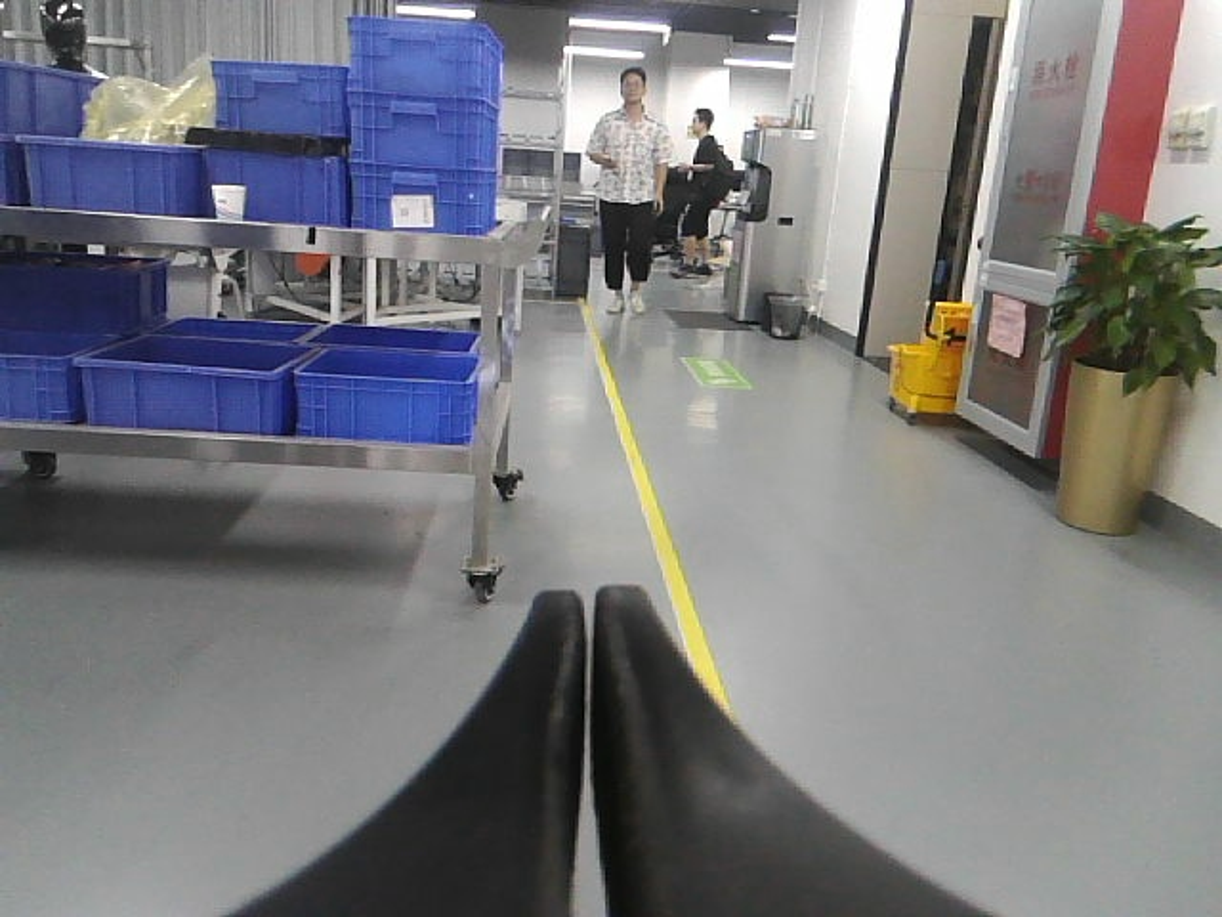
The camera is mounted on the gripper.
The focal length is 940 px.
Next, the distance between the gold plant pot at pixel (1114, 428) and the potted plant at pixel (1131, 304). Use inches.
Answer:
Estimated: 15.4 inches.
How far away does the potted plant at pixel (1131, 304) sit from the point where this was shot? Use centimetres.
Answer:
The depth is 283.3 centimetres.
